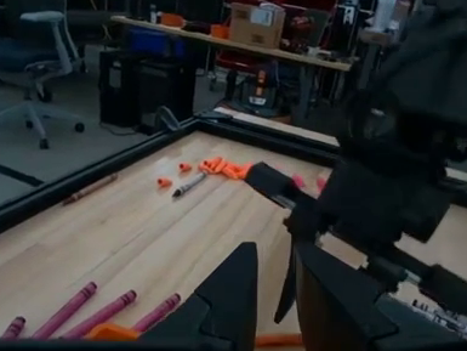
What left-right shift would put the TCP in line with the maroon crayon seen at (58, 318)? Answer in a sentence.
The lateral move that lines the hand up with the maroon crayon seen at (58, 318) is 15.6 cm left.
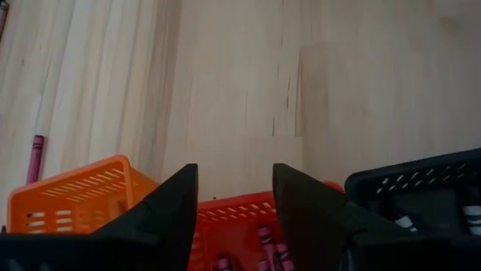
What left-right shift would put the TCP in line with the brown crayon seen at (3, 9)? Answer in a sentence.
The lateral move that lines the hand up with the brown crayon seen at (3, 9) is 29.2 cm left.
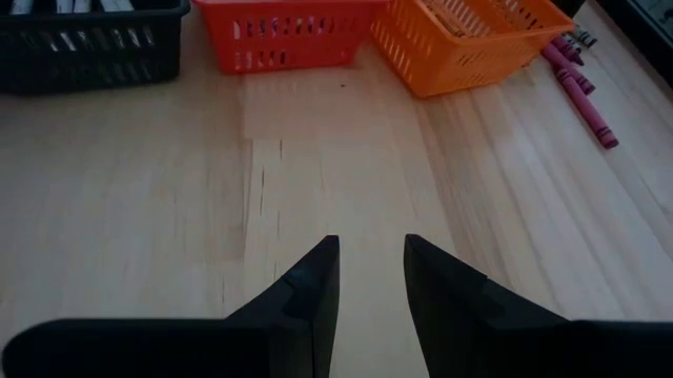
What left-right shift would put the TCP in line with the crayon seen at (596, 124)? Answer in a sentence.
The lateral move that lines the hand up with the crayon seen at (596, 124) is 18.4 cm right.
